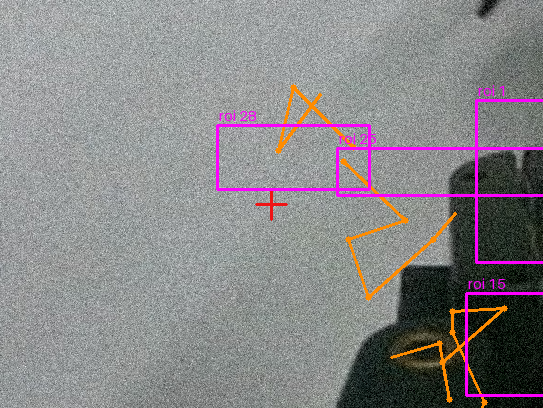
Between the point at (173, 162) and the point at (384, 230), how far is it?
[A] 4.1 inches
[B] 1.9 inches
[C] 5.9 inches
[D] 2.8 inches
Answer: B
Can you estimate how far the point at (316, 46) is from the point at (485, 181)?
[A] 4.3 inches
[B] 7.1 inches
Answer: A
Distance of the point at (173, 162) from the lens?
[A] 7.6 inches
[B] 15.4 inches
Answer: A
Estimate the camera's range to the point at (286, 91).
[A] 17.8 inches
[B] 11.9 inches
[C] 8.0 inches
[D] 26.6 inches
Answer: C
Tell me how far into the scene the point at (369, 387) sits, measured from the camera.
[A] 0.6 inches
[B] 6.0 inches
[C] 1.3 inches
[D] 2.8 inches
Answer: D
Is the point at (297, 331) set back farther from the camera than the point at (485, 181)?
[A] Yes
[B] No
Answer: A
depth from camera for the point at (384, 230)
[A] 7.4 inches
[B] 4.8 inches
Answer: A
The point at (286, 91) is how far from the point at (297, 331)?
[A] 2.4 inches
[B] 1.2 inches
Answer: A
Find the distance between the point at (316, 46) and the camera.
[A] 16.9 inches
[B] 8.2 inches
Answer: B
